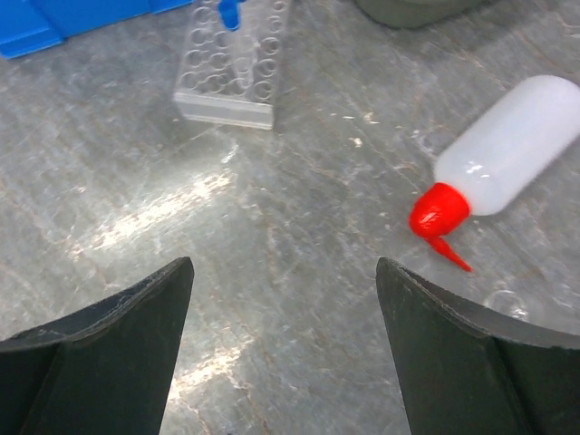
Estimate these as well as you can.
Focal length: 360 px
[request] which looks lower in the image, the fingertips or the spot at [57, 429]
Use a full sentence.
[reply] In the image, the spot at [57, 429] appears lower than the fingertips.
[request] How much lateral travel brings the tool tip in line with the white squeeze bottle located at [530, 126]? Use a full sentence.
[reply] Centering the tool tip on the white squeeze bottle located at [530, 126] calls for a sideways translation of 0.173 m right.
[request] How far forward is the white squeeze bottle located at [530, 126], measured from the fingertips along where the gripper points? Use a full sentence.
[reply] The axial distance from the jaws to the white squeeze bottle located at [530, 126] is 0.126 m.
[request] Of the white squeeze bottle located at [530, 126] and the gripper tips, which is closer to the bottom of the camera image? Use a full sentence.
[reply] The gripper tips are closer to the bottom edge than the white squeeze bottle located at [530, 126].
